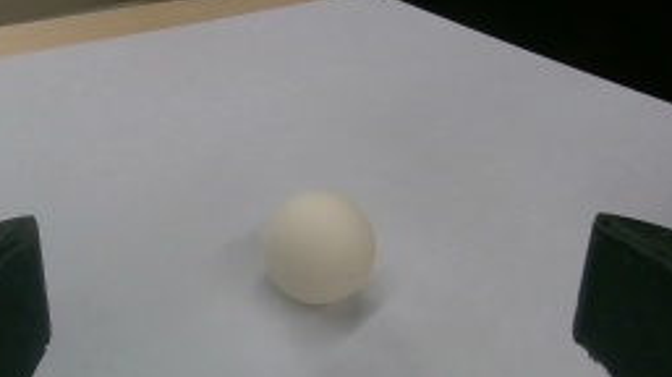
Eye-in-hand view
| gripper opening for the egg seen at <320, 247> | 3.8cm |
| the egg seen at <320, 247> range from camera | 18.4cm |
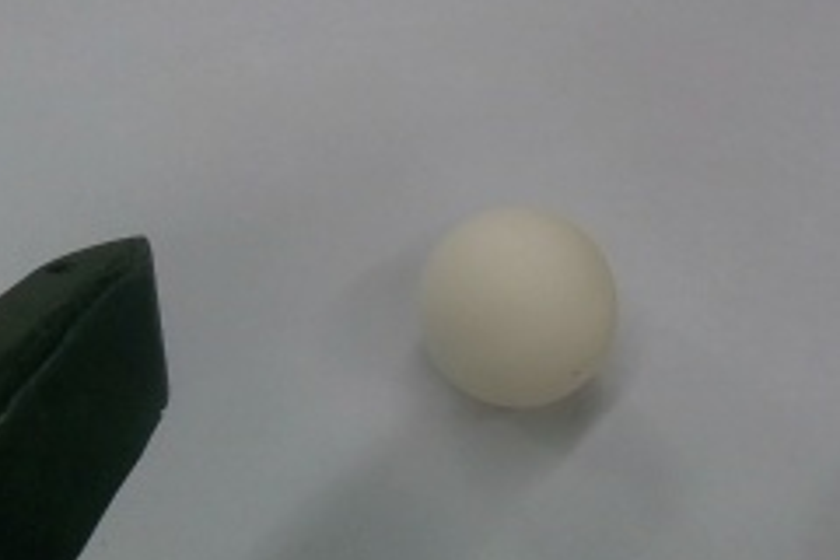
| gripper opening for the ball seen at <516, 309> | 3.8cm |
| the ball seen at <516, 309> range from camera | 13.7cm |
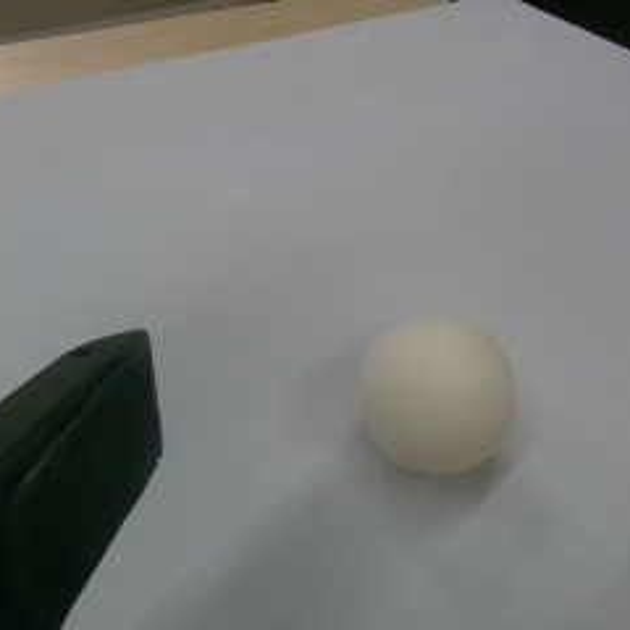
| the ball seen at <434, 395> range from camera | 12.9cm |
